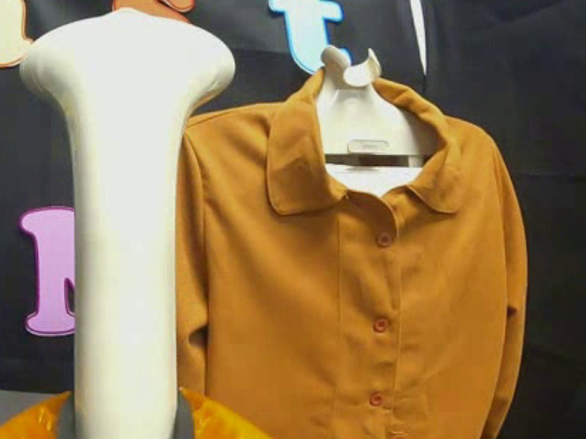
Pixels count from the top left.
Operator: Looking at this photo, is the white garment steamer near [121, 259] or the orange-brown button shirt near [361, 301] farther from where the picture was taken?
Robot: the orange-brown button shirt
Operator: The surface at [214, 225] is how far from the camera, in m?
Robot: 0.434 m
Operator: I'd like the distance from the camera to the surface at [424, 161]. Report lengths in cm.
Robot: 50.8 cm
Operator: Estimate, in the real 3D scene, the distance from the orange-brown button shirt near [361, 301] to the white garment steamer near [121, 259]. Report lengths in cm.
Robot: 37.2 cm
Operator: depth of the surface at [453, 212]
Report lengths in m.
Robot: 0.505 m
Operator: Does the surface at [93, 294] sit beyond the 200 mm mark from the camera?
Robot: no
